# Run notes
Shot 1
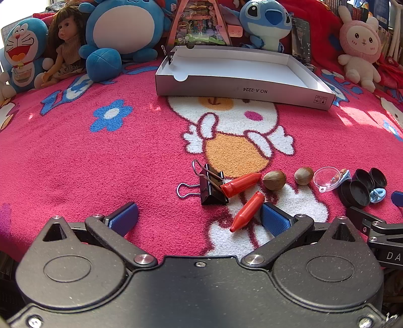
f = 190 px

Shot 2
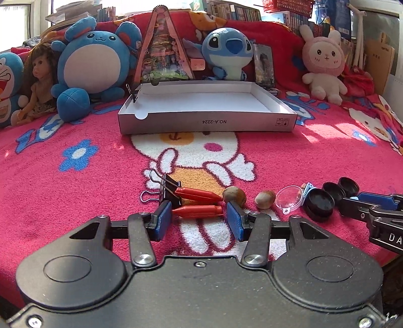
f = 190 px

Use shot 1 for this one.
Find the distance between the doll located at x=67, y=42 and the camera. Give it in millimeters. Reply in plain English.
336 mm from the camera.
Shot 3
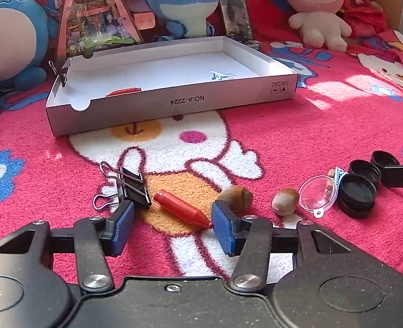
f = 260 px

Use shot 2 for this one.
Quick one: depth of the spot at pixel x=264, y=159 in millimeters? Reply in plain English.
Roughly 244 mm.
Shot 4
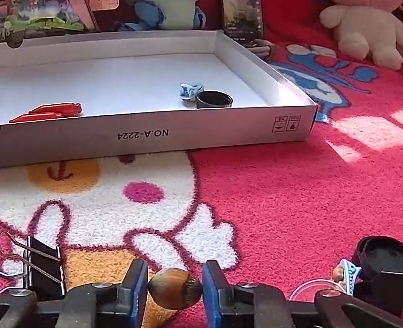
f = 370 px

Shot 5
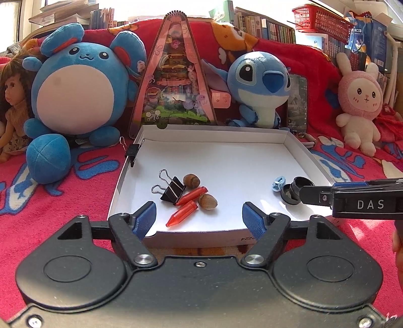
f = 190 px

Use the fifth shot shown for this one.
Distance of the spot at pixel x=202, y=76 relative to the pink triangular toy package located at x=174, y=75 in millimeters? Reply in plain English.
55 mm
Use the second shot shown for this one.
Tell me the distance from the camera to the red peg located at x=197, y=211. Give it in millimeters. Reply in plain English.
Somewhere near 157 mm.
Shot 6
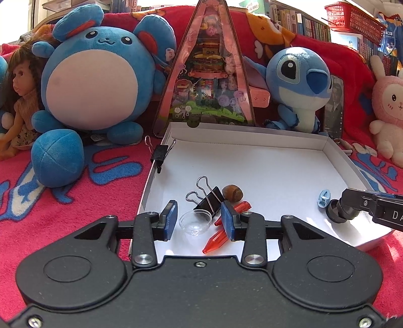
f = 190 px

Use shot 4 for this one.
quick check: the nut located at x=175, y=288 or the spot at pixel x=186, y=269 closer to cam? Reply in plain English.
Should be the nut located at x=175, y=288.
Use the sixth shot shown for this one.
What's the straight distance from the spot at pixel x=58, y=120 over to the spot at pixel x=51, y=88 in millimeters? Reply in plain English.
Close to 54 mm.
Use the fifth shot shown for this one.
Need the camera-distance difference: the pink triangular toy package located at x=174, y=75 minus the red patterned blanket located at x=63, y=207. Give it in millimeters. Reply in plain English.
129 mm, approximately.
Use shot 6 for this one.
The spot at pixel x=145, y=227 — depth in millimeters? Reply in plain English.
Close to 84 mm.
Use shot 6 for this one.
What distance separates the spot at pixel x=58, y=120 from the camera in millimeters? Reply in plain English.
229 mm, roughly.
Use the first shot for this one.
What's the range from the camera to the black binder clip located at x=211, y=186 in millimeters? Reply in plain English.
146 mm from the camera.
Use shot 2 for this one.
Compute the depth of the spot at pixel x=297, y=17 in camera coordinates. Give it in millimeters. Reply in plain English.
It's 496 mm away.
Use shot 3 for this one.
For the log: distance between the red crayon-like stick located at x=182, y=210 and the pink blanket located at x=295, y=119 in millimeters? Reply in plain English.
Looks like 185 mm.
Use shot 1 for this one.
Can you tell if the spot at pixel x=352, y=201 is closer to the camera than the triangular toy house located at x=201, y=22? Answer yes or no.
Yes.
